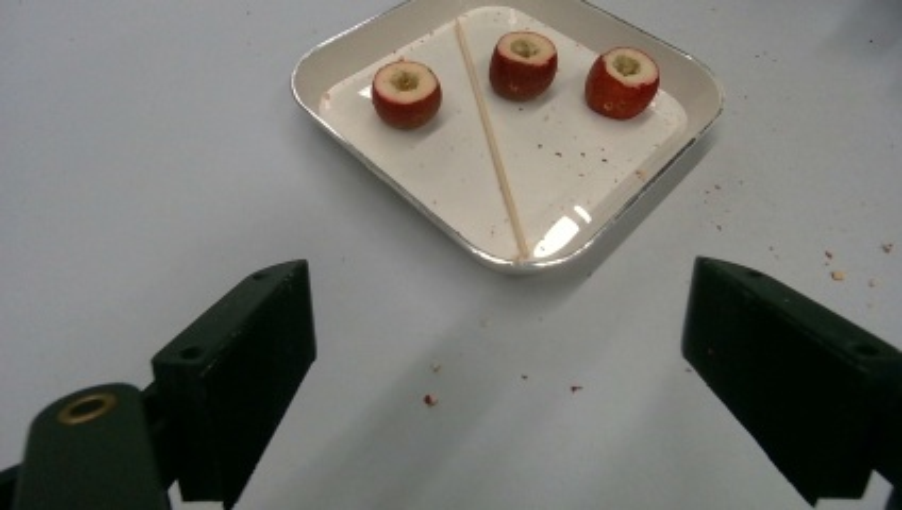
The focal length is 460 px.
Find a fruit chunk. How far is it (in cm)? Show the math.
Pixel: (624, 77)
Edges: (606, 116), (638, 51)
Size in pixels = √((638 − 606)² + (116 − 51)²) = 72 px
Real size ≈ 3.2 cm
Depth = focal length × real size / size in pixels = 460 × 3.2 / 72 = 20.4 cm
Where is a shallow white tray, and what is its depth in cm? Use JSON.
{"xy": [588, 160], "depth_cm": 19.7}
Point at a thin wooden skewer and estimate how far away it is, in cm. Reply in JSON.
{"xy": [458, 26], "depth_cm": 24.6}
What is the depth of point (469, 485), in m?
0.133
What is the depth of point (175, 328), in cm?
15.5
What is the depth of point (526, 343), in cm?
15.6
